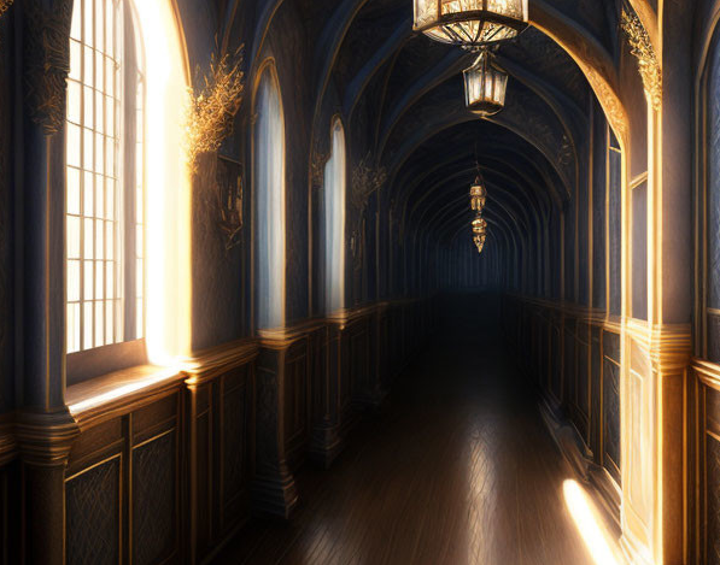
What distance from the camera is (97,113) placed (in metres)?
4.43

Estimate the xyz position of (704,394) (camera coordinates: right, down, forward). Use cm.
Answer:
(221, 72, 425)

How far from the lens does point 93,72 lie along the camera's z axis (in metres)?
4.38

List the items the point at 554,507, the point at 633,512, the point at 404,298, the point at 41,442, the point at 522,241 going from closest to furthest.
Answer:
1. the point at 41,442
2. the point at 633,512
3. the point at 554,507
4. the point at 404,298
5. the point at 522,241

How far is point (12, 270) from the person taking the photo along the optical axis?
10.5 feet

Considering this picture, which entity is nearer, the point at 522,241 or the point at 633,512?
the point at 633,512

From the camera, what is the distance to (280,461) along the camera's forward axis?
21.6ft

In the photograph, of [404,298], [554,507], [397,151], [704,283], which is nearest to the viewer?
[704,283]

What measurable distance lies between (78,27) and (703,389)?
4536mm

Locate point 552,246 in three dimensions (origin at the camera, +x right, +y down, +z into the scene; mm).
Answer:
(4138, -768, 14384)

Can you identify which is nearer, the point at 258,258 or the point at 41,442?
the point at 41,442

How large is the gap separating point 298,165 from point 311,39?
1.48 meters

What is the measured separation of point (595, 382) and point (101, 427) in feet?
20.6

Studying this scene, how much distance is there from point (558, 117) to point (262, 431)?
634 centimetres

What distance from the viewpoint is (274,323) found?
7247 millimetres

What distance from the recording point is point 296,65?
25.1 ft

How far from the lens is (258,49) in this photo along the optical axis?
19.7ft

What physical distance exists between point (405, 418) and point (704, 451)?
7.13 meters

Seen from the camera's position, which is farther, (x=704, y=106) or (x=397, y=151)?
(x=397, y=151)

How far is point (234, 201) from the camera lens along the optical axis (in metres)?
5.76

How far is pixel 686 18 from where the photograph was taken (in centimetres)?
446

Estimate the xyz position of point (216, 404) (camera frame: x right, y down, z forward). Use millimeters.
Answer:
(-1177, 1003, 5507)

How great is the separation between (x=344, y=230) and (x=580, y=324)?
3.72 meters
